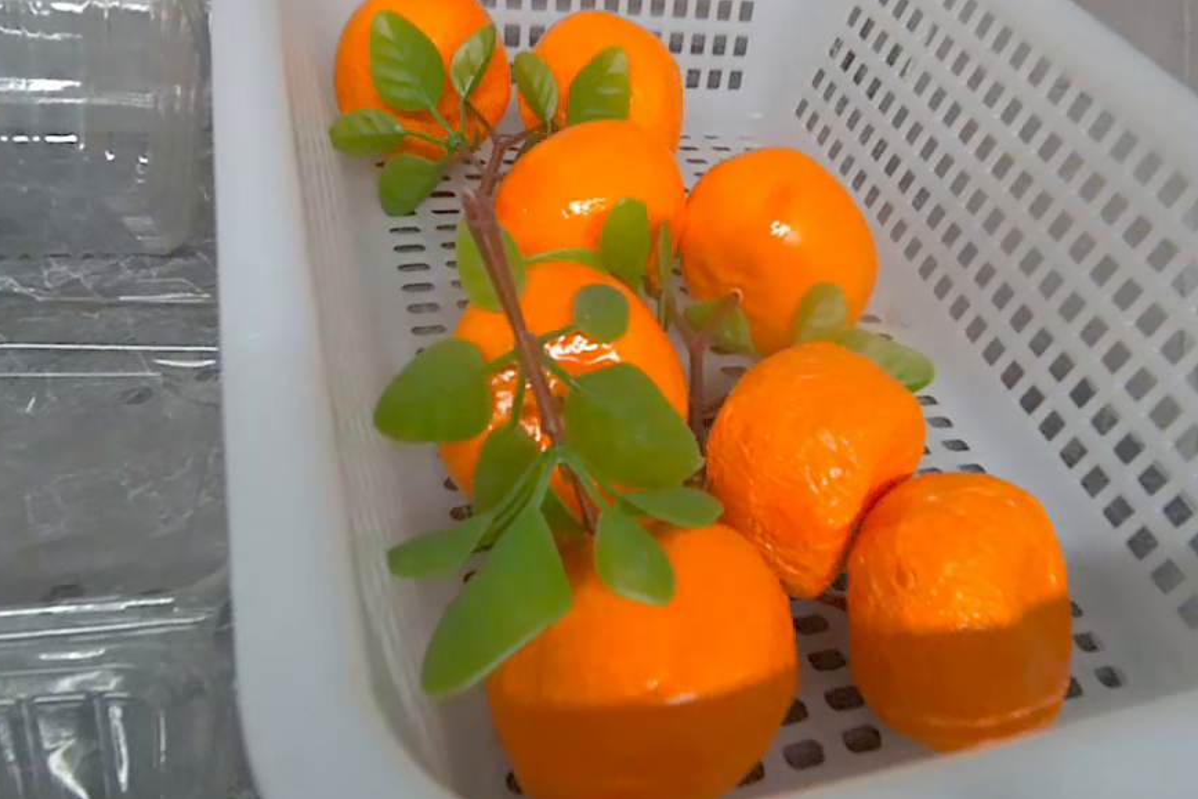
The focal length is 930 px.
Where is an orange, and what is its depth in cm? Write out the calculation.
Pixel: (645, 696)
Edge pixels: (490, 704), (793, 647)
Size in the image = sqrt((793 - 490)^2 + (704 - 647)^2) = 308 px
True size: about 5.5 cm
Depth = focal length * true size / size in the image = 930 * 5.5 / 308 = 16.6 cm
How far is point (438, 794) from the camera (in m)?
0.097
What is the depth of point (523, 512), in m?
0.165
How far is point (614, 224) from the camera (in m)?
0.257
